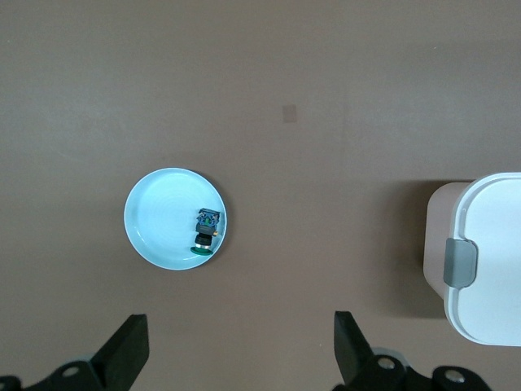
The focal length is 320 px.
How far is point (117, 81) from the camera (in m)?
0.546
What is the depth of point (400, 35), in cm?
51.7
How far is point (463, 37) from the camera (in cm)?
51.4
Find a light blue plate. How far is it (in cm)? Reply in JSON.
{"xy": [165, 201], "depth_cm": 56.9}
